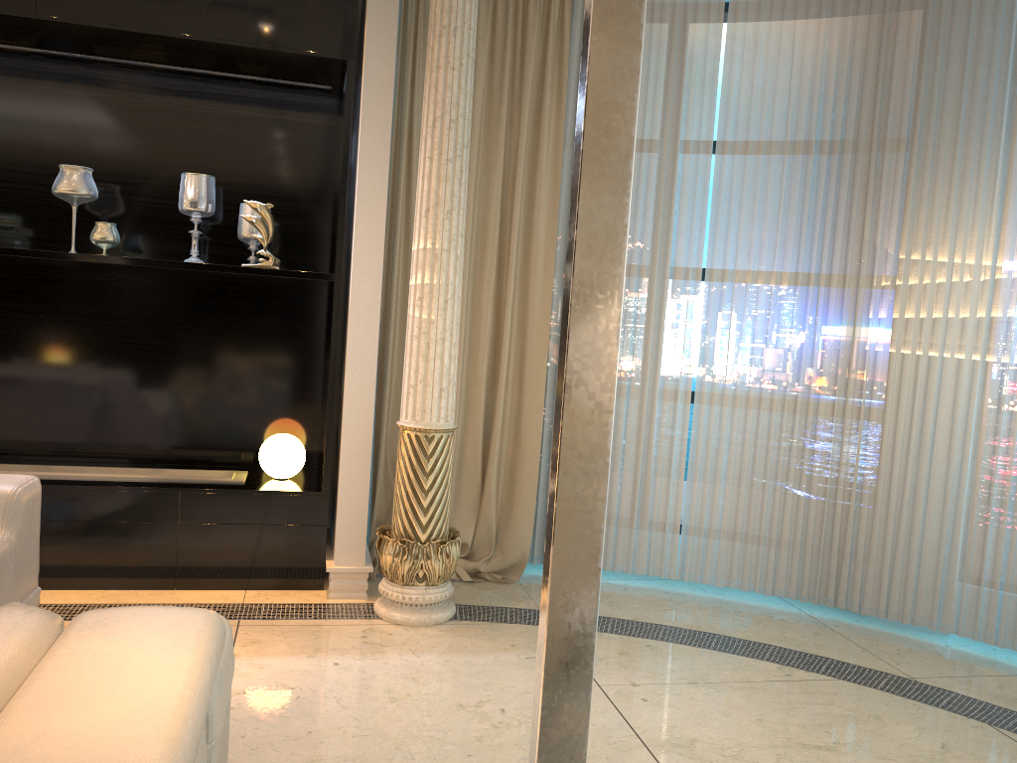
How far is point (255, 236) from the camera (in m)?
4.02
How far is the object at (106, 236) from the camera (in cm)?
385.7
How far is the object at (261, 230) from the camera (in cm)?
386.4
